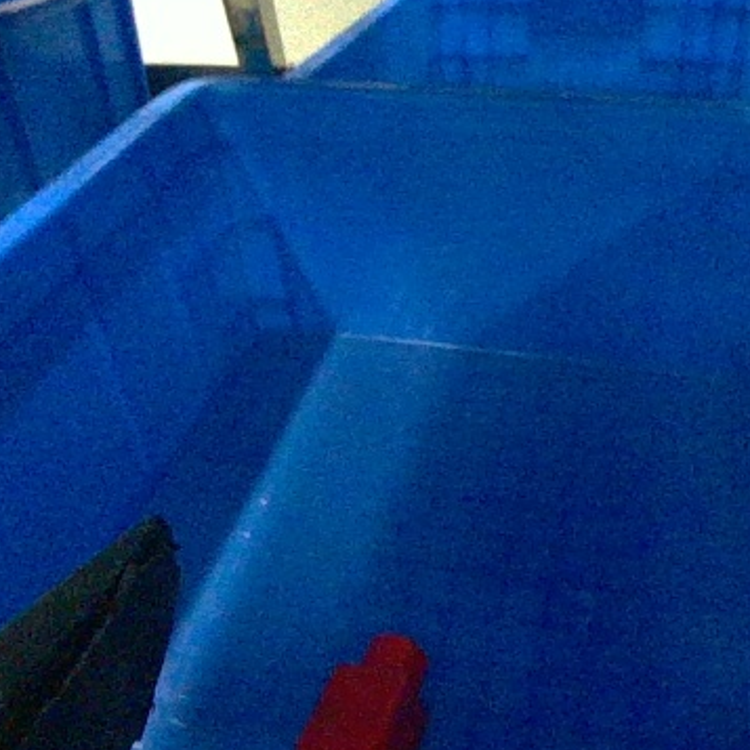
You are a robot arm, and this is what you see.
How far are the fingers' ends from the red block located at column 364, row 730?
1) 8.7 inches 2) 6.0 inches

1

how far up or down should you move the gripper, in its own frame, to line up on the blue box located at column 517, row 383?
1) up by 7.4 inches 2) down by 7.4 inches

2

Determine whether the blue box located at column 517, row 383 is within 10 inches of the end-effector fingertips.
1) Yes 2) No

2

